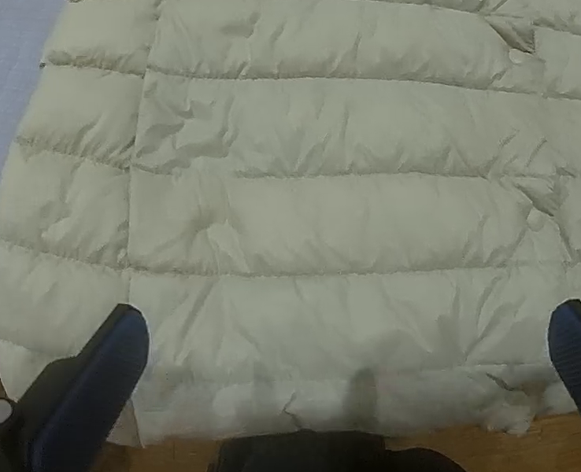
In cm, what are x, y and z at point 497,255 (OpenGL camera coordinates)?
(9.1, -1.0, -20.2)

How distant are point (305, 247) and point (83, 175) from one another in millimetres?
101

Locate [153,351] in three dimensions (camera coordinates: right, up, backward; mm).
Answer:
(-57, -48, -191)

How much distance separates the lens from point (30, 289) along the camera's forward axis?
0.185m

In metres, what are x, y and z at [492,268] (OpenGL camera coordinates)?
(0.088, -0.016, -0.201)

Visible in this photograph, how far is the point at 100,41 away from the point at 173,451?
0.823 meters

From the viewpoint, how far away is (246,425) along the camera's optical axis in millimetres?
194

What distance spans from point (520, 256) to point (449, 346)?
2.09 inches

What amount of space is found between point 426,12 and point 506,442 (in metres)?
0.910

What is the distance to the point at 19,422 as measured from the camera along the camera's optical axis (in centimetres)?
7.2

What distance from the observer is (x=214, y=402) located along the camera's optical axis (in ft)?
0.628

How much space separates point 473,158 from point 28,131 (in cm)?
20.4

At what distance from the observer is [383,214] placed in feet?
0.663

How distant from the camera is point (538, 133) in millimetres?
212

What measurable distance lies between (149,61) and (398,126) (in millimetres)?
119

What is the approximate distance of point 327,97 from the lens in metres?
0.209

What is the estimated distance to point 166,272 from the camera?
196 millimetres

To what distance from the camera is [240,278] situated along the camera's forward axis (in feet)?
0.649
